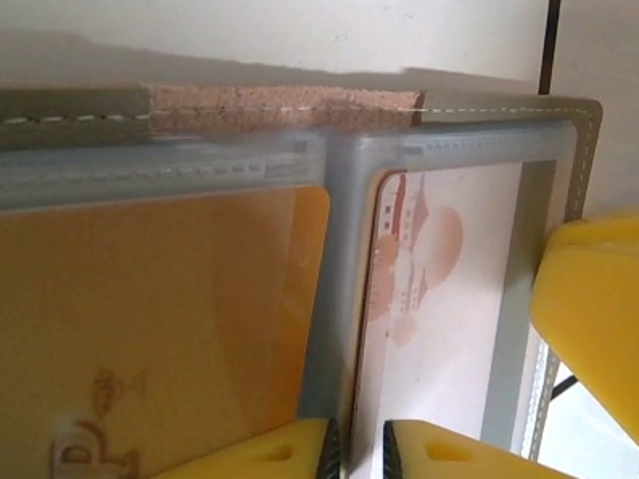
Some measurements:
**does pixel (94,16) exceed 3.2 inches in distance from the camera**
no

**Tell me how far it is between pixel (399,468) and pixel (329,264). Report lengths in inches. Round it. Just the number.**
1

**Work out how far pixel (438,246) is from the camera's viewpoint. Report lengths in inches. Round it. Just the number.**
4

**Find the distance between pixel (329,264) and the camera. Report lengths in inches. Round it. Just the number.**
3

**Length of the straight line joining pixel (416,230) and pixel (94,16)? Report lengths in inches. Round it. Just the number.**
2

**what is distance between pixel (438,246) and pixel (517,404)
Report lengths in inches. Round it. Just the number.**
2

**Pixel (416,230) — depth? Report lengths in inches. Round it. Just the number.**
4

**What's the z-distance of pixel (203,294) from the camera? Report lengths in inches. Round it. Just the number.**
3

